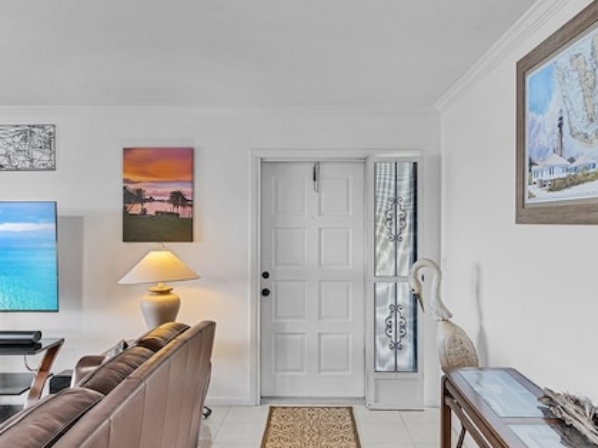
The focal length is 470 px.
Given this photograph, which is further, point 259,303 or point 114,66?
point 259,303

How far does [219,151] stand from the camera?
383 cm

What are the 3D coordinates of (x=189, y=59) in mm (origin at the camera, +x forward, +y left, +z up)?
(2715, 624, 943)

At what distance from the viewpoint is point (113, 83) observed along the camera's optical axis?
10.5ft

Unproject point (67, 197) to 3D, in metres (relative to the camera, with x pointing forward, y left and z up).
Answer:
(3.88, 1.86, 0.21)

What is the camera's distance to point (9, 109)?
3851 millimetres

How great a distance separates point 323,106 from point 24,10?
214 cm

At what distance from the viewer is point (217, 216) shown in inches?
151

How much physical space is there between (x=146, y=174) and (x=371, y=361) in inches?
92.0

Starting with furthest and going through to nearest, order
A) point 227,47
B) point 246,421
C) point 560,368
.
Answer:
1. point 246,421
2. point 227,47
3. point 560,368

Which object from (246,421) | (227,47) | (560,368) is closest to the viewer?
(560,368)

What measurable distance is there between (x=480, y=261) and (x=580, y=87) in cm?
137

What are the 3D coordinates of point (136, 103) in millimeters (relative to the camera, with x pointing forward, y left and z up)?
(3732, 1266, 942)

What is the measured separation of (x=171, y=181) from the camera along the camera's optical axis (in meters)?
3.82

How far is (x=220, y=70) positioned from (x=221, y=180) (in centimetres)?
110

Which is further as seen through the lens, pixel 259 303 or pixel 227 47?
pixel 259 303

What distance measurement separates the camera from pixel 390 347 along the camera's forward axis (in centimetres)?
375

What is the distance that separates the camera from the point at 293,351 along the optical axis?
13.2 ft

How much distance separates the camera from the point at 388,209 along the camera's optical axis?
3.73 metres

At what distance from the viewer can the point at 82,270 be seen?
387 cm

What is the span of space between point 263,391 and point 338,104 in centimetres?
246

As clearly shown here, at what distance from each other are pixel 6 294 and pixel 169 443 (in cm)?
214
